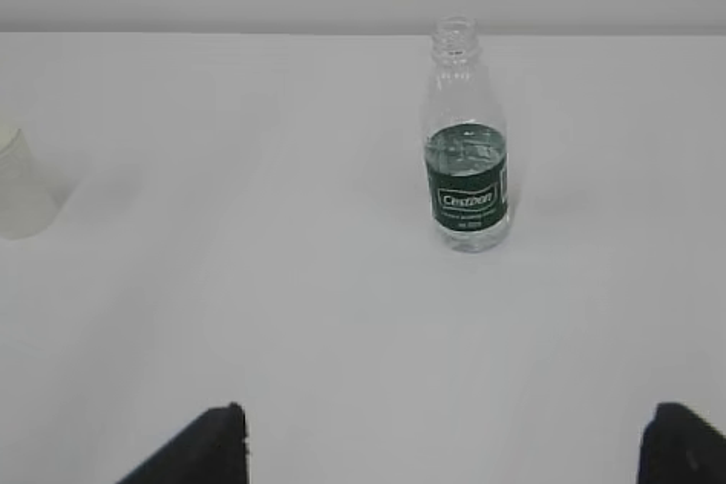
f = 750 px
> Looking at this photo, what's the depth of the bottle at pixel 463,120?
49.8 centimeters
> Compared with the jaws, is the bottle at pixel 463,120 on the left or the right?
right
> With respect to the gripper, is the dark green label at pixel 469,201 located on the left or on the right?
right
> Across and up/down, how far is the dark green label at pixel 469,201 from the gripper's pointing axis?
right 3.0 centimeters, down 10.0 centimeters
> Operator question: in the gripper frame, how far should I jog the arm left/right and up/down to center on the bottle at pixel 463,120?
right 2.5 centimeters, down 4.1 centimeters
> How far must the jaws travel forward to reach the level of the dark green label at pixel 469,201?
40.2 centimeters
